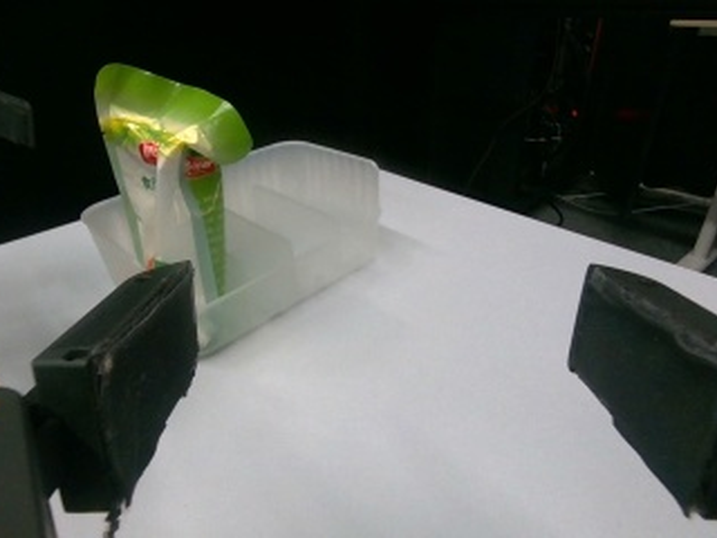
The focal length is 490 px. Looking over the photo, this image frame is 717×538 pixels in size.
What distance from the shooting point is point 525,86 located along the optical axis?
5.066ft

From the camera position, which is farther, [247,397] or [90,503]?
[247,397]

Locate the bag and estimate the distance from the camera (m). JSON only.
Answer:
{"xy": [173, 169], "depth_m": 0.318}

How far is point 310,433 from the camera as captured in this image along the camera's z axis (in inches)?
12.06

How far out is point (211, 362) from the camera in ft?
1.196

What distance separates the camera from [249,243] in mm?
419

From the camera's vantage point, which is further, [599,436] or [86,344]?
[599,436]

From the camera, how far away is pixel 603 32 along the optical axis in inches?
74.46

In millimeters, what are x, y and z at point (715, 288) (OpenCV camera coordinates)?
(306, 16, 429)

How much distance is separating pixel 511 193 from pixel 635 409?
5.778 feet

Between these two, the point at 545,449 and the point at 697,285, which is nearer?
the point at 545,449

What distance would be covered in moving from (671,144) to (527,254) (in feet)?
5.984

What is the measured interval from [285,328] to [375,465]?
14.5 cm

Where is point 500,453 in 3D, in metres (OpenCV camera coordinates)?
(0.084, 0.110, 0.292)

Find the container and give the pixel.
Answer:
[314, 209]

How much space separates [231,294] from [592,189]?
7.043 ft

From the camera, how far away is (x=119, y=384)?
64 mm

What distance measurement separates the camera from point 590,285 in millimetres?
93

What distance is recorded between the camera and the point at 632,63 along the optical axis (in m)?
1.877
